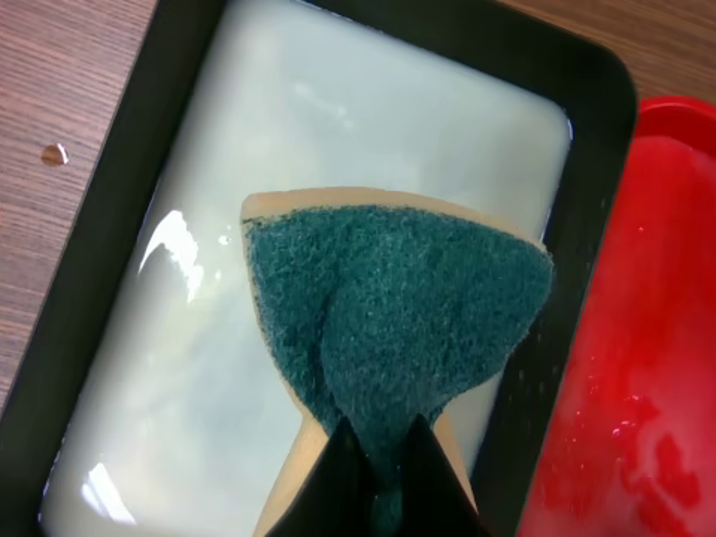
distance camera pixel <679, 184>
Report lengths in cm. 23.0 centimeters.
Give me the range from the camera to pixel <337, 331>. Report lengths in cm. 8.2 centimeters.
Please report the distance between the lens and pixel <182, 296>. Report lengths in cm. 21.2 centimeters.
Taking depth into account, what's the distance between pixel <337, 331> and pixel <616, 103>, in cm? 17.8 centimeters.
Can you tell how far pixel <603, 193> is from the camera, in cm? 19.2 centimeters.
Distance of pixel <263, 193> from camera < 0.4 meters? Yes.
